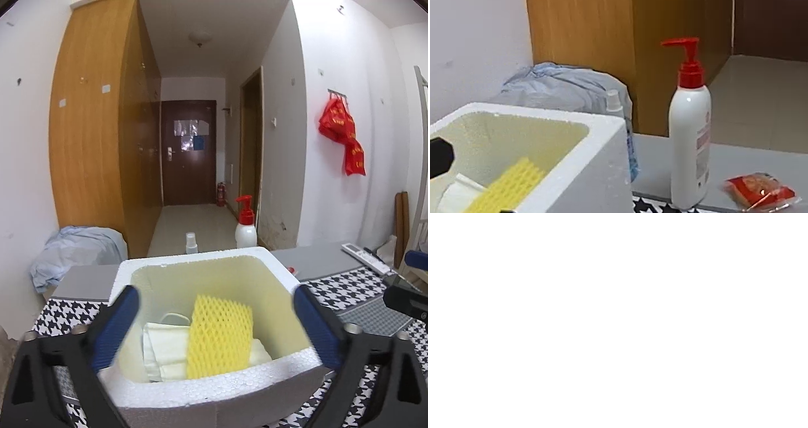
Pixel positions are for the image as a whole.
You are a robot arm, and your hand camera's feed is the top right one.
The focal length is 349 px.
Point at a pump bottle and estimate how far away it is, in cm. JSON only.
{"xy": [689, 132], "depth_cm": 36.9}
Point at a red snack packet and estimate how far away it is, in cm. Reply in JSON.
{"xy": [758, 192], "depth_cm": 39.9}
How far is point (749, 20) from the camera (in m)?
3.675
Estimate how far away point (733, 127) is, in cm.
229.4
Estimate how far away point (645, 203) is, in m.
0.425
